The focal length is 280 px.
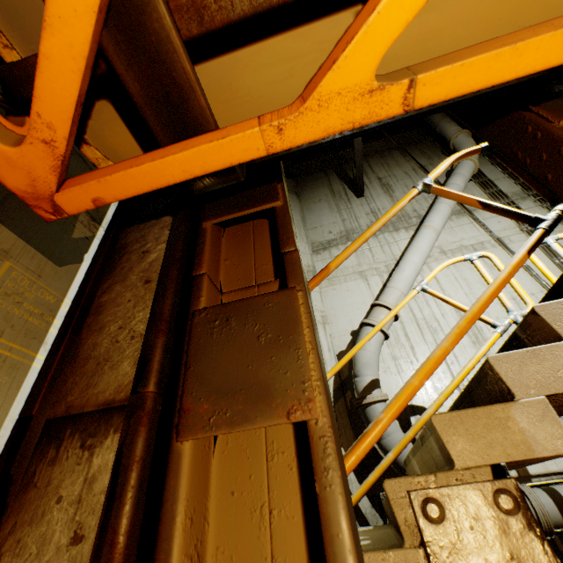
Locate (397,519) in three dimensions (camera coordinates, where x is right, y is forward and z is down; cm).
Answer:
(51, 125, 106)

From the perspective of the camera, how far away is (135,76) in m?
0.89

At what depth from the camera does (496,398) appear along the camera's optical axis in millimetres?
1584

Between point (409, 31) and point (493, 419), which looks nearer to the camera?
point (409, 31)

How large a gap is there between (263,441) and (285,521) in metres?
0.22

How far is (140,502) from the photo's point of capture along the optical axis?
2.77 ft

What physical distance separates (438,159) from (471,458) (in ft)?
38.5

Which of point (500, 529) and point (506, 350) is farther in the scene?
point (506, 350)

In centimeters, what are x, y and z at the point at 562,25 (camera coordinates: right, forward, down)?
(84, 84, -76)

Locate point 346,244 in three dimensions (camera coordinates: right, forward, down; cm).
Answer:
(209, 909, -121)

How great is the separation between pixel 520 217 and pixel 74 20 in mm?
2783

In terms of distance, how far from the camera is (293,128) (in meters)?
0.96

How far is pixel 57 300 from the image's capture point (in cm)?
368

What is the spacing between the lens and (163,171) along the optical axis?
1.03 meters

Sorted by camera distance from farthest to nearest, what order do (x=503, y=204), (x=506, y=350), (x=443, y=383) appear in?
1. (x=503, y=204)
2. (x=443, y=383)
3. (x=506, y=350)

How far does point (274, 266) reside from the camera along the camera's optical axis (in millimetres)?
1440

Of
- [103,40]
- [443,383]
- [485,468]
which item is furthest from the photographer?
[443,383]

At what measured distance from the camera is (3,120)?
1.03 m

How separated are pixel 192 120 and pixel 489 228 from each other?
948cm

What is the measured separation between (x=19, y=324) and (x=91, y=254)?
156 cm

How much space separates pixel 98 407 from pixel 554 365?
2.15 meters

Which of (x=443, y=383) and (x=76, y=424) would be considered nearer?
(x=76, y=424)

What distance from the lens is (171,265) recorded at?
142 cm
